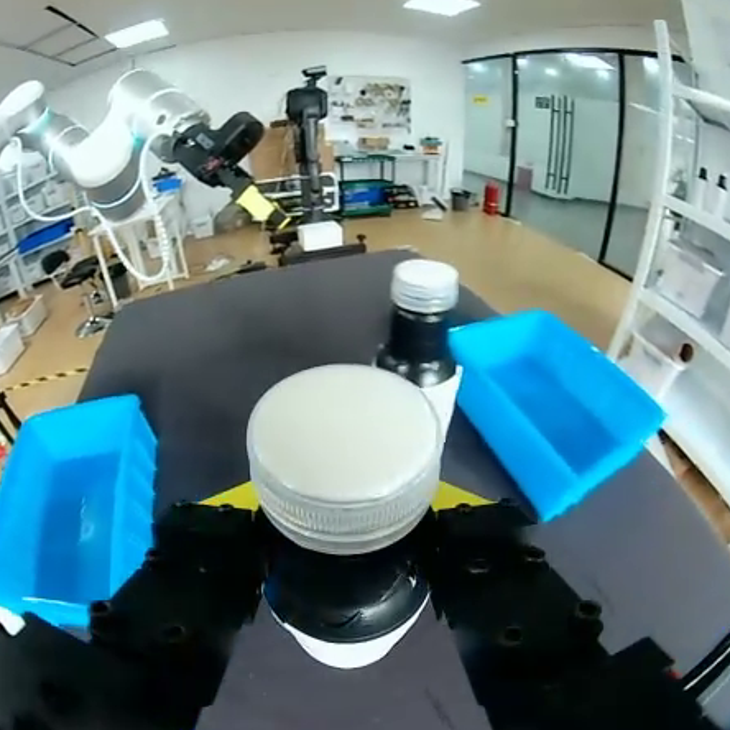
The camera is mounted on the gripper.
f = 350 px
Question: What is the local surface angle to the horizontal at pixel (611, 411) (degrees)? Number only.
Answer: 84

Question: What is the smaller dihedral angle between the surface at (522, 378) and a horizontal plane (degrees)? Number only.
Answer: 3

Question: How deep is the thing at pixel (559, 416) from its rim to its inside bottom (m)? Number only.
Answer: 0.065

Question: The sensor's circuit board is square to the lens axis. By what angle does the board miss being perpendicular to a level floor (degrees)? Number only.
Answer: 38

